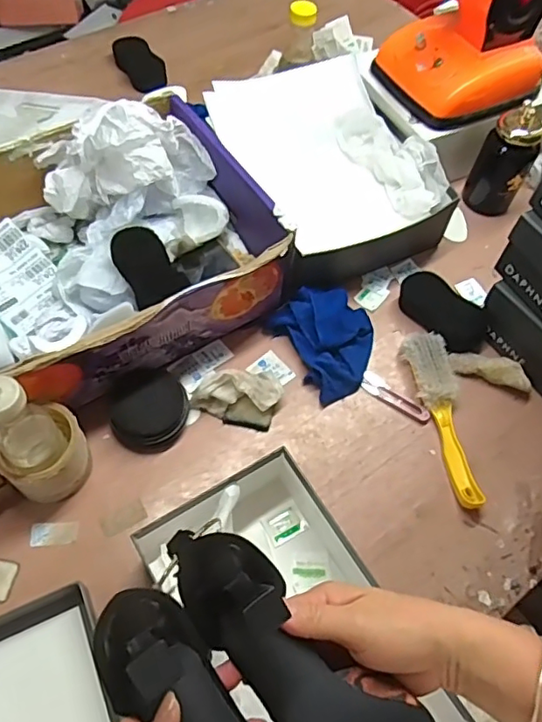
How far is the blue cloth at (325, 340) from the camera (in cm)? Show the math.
Edge pixels: (295, 293), (361, 385)
Physical span across the line of sight ≈ 14.7 cm
Span in the image = √((361 − 295)² + (385 − 293)²) = 113 px
Focal length ≈ 570 px
Distance = focal length × physical span / span in the image = 570 × 14.7 / 113 = 74.2 cm
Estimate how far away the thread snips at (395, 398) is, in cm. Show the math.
Edge pixels: (363, 377), (427, 422)
Physical span across the line of sight ≈ 10.0 cm
Span in the image = √((427 − 363)² + (422 − 377)²) = 78 px
Distance = focal length × physical span / span in the image = 570 × 10.0 / 78 = 73.1 cm
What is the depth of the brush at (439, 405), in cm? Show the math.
Edge pixels: (415, 333), (484, 505)
Physical span across the line of sight ≈ 23.0 cm
Span in the image = √((484 − 415)² + (505 − 333)²) = 185 px
Distance = focal length × physical span / span in the image = 570 × 23.0 / 185 = 70.9 cm
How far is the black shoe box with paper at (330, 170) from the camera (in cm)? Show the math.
Edge pixels: (288, 70), (392, 264)
Physical span across the line of sight ≈ 32.2 cm
Span in the image = √((392 − 288)² + (264 − 70)²) = 220 px
Distance = focal length × physical span / span in the image = 570 × 32.2 / 220 = 83.4 cm
